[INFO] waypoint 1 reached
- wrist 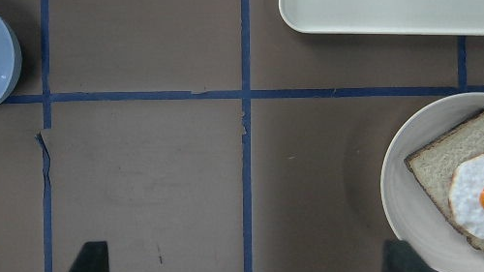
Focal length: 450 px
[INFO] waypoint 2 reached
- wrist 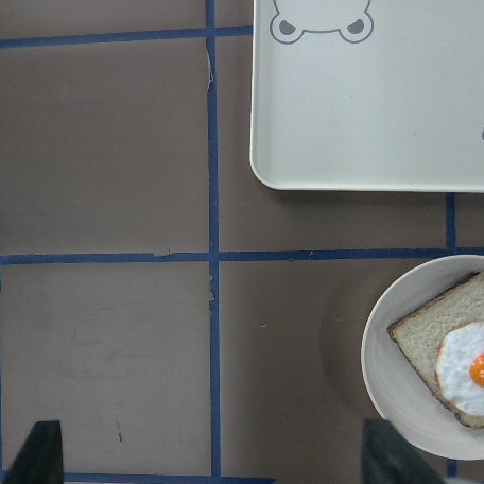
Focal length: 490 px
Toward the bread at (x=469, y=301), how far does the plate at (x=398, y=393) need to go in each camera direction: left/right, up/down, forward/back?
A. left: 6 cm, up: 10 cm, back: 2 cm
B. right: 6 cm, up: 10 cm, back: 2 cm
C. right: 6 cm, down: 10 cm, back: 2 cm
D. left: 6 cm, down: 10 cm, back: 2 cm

B.

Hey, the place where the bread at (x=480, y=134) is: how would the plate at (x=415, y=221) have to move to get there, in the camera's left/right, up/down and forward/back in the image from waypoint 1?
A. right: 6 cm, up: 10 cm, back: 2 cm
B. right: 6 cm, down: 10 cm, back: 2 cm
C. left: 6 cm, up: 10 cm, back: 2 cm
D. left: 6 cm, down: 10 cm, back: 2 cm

A.

